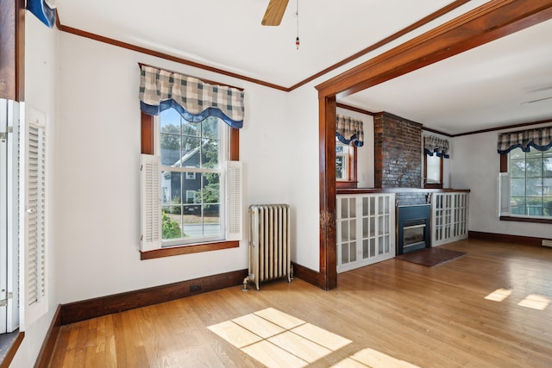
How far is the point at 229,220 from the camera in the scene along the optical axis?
3.12m

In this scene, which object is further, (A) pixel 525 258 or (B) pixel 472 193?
(B) pixel 472 193

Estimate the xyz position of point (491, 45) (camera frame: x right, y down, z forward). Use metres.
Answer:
(2.12, -1.37, 2.54)

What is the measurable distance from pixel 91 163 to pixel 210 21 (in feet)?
5.51

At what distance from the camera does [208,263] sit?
3.03 m

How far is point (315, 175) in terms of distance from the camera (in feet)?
10.8

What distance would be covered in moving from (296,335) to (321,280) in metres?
1.07

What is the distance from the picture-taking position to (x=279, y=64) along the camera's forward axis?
2.95 meters

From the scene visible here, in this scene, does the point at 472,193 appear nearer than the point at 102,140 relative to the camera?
No

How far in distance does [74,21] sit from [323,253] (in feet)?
11.0

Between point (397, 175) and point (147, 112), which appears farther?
point (397, 175)

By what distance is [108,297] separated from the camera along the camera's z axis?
2453 mm

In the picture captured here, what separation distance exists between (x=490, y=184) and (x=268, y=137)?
5.86 metres

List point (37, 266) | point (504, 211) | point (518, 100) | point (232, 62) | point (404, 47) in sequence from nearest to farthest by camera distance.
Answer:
point (37, 266), point (404, 47), point (232, 62), point (518, 100), point (504, 211)

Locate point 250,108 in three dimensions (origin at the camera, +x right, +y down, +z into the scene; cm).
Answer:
(-33, -99, 335)

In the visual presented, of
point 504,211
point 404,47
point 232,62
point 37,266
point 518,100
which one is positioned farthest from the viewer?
point 504,211

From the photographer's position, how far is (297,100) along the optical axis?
3.56 metres

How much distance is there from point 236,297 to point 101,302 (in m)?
1.30

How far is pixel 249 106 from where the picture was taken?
334 centimetres

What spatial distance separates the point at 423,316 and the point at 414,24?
104 inches

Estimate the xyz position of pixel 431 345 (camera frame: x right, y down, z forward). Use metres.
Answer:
(1.22, 1.26, 2.02)

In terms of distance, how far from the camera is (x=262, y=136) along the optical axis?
11.3 feet

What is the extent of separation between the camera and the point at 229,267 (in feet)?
10.5
